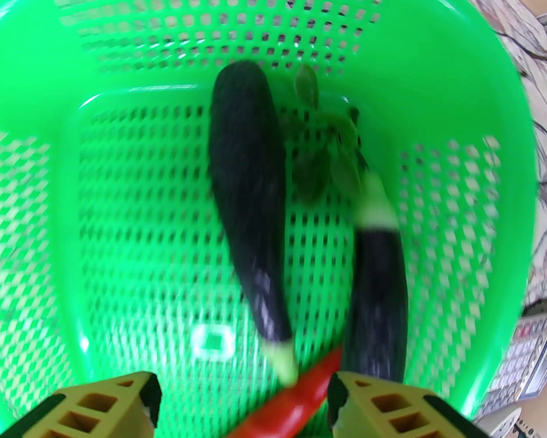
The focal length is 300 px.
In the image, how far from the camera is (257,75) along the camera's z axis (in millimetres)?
126

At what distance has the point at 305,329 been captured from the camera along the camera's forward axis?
17.5cm

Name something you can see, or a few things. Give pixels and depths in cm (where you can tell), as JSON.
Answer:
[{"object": "green basket", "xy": [497, 103]}, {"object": "red chili", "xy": [296, 401], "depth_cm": 15.8}]

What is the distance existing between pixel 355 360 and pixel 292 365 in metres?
0.03

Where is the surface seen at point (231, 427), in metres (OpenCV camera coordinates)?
(-0.028, 0.159, 0.180)

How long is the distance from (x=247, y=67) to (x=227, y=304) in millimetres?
129

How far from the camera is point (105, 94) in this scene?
13.7cm

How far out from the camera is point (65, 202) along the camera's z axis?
14.4 cm

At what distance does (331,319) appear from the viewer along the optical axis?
176mm

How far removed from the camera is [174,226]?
158 mm

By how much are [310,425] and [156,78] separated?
252 millimetres

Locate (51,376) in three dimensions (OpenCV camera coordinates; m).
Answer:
(-0.138, 0.102, 0.123)

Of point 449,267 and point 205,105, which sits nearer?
point 449,267

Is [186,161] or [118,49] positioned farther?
[186,161]

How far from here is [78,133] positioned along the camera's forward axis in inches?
5.63

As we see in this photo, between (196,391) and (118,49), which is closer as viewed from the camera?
(118,49)

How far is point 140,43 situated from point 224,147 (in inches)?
2.58

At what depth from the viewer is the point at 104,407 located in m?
0.06
